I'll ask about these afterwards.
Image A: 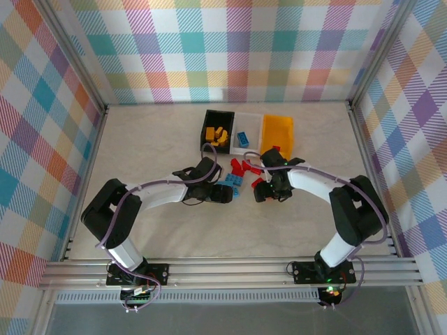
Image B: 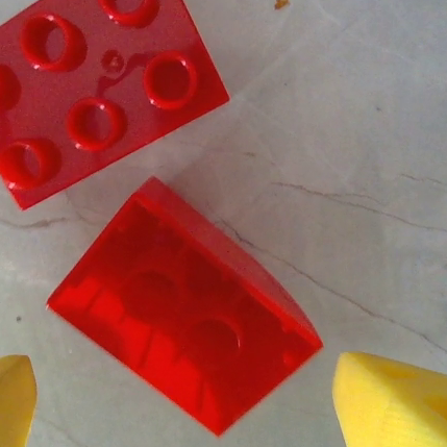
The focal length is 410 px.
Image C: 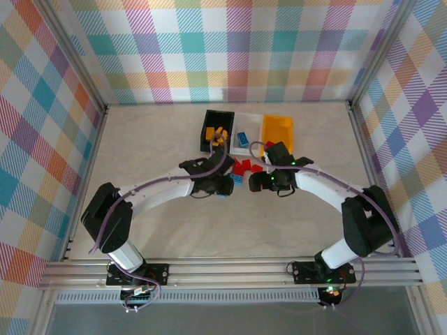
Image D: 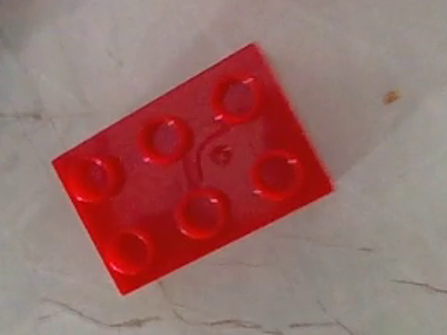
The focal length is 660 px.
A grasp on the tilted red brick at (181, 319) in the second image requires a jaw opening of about 47 millimetres.
